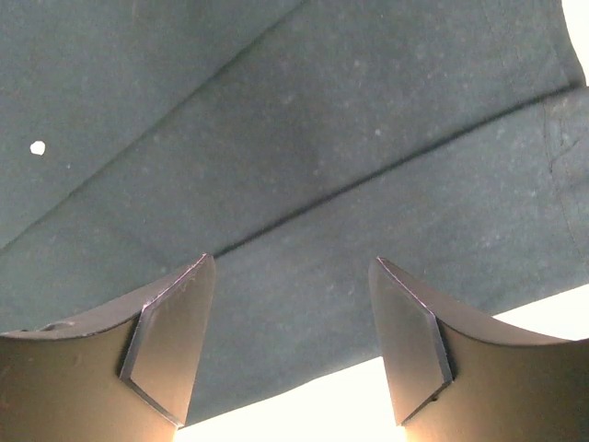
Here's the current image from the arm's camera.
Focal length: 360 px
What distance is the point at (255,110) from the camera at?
184 mm
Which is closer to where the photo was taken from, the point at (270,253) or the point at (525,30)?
the point at (525,30)
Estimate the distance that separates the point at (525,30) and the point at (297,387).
247 mm
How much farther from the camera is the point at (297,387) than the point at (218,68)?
76 mm
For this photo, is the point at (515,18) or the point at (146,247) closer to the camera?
the point at (515,18)
